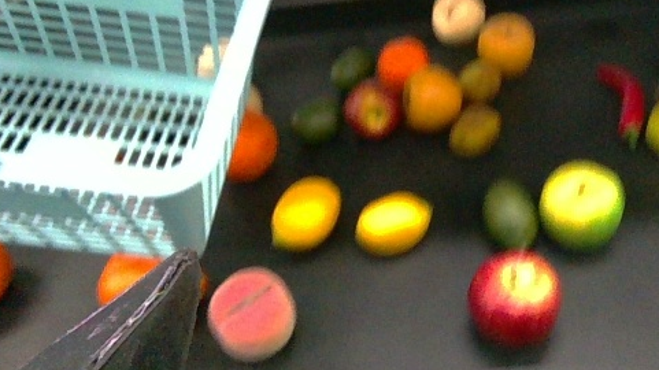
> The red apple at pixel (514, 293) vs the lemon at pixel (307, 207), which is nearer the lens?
The red apple.
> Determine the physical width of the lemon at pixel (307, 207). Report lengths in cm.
6.9 centimetres.
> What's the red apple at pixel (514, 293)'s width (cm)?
7.9 centimetres.
